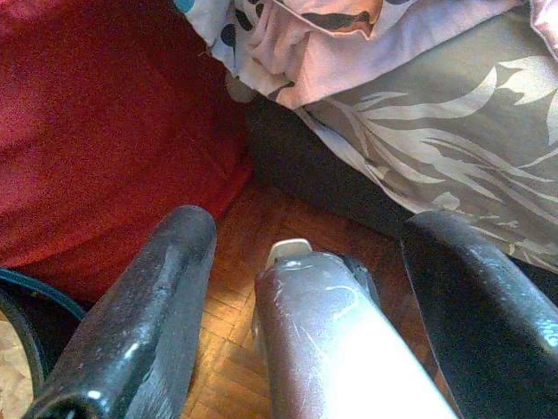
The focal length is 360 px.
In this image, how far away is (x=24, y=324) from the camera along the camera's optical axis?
0.320 m

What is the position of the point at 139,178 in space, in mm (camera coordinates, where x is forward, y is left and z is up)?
(420, 165, 37)

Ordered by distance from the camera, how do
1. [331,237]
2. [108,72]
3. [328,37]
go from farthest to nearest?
[331,237] → [108,72] → [328,37]

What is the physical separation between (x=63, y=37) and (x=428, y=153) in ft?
1.052

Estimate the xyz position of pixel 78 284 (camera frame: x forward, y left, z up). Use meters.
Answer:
(0.429, 0.242, -0.090)

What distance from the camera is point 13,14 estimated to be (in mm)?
235

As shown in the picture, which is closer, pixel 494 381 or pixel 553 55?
pixel 494 381

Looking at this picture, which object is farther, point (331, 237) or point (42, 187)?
point (331, 237)

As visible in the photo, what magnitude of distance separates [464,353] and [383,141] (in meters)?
0.294

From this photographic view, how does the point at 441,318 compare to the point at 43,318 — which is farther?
the point at 43,318

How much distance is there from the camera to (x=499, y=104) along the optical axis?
0.259m

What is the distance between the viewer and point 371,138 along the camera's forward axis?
348 millimetres

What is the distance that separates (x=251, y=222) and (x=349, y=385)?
0.509 metres

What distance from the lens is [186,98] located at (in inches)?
16.56

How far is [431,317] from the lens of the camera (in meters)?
0.087

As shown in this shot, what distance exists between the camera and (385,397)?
5.01 inches

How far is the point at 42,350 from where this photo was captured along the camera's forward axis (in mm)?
314

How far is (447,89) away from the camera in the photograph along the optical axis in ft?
0.875

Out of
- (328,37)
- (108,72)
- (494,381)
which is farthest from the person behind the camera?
(108,72)

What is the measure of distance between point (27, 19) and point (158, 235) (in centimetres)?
25.8

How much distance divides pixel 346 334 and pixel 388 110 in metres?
0.215

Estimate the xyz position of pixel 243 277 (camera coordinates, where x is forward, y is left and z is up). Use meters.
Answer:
(0.609, 0.061, -0.117)
